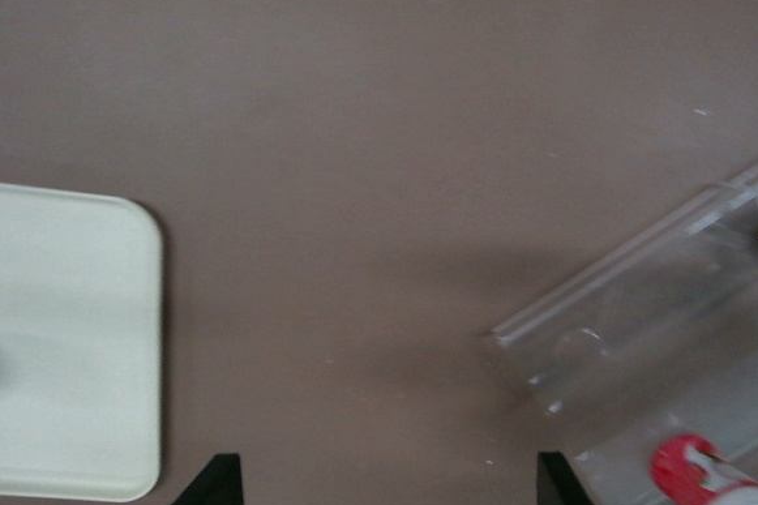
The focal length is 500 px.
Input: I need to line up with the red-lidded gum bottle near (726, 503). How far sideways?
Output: Right 18.8 centimeters
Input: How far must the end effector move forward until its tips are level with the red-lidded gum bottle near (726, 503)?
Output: Around 13.0 centimeters
